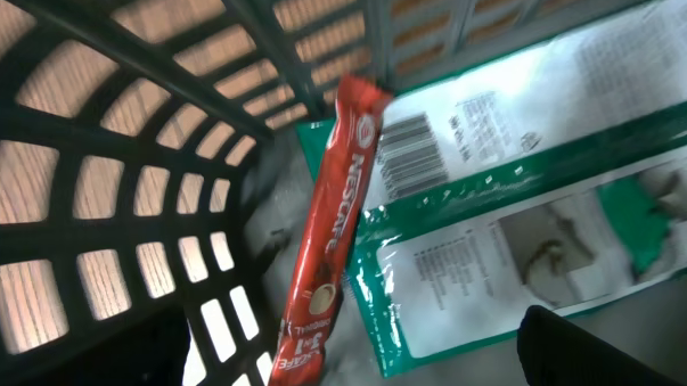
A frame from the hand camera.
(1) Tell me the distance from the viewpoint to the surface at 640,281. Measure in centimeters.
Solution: 17.5
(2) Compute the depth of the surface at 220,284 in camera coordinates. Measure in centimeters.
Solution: 17.2
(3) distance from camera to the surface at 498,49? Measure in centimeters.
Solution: 18.4
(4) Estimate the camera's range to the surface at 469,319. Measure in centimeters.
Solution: 18.6
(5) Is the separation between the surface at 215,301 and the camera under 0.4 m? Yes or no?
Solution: yes
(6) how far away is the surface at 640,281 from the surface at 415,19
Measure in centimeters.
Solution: 16.4
